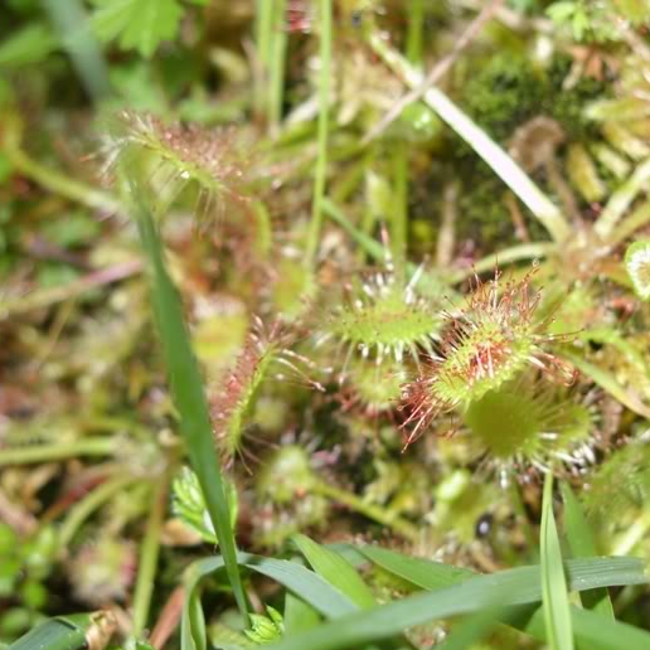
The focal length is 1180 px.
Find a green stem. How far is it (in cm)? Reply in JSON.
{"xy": [25, 452], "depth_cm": 14.6}
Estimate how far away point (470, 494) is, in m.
0.128
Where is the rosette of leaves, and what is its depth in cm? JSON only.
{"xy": [197, 505], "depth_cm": 11.9}
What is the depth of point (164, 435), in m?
0.142
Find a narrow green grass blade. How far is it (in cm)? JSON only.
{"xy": [189, 398], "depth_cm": 9.5}
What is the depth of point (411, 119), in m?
0.135
